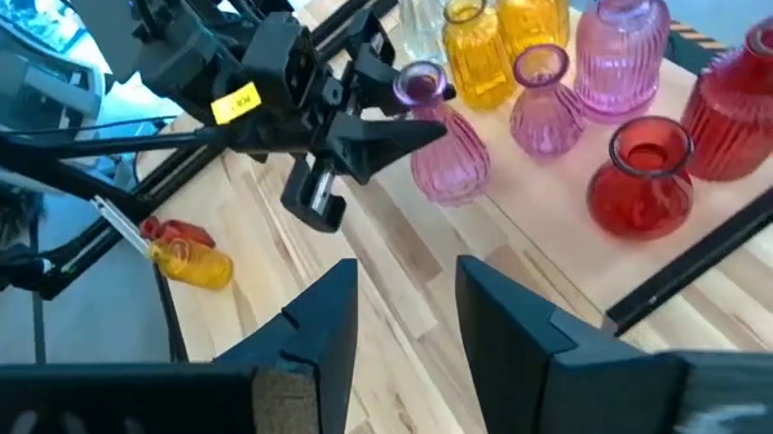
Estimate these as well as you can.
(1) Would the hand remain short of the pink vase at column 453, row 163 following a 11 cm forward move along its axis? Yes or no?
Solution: yes
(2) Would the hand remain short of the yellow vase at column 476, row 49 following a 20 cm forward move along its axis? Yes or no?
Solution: yes
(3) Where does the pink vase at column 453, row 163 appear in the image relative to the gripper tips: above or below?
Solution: above
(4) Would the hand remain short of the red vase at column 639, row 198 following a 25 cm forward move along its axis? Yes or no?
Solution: no
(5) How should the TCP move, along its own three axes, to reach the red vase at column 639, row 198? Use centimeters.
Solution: right by 17.1, down by 4.0, forward by 16.9
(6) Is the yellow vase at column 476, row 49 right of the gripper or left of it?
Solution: right
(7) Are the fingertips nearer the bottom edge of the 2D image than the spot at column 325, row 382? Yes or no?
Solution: no
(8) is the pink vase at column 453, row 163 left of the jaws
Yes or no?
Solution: no
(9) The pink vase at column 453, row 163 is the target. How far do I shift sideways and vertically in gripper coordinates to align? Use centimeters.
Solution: right by 5.8, down by 3.4
